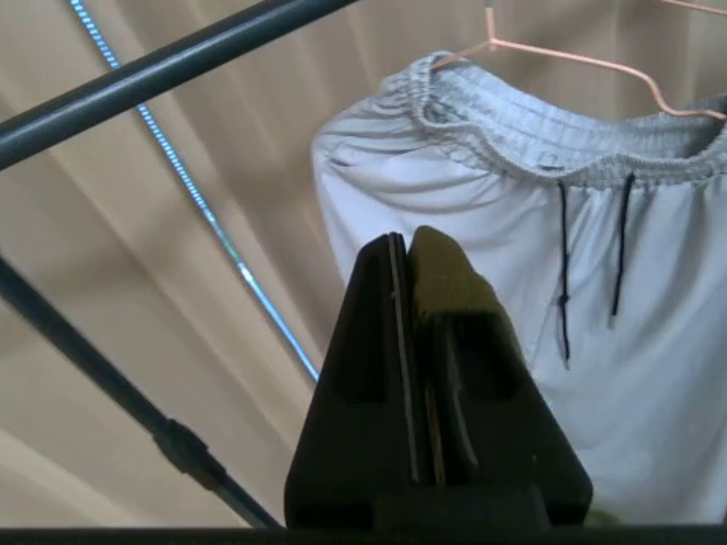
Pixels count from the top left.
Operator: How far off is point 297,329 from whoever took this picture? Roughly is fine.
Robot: 70 cm or so.
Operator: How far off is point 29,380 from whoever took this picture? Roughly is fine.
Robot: 64 cm or so.
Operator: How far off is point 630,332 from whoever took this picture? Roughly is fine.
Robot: 45 cm or so.
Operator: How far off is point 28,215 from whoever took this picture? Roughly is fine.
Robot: 51 cm or so.
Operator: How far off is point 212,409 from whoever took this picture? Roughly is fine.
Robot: 78 cm or so.
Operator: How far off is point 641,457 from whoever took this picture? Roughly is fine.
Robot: 61 cm or so.
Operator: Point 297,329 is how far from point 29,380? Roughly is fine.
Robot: Around 35 cm.
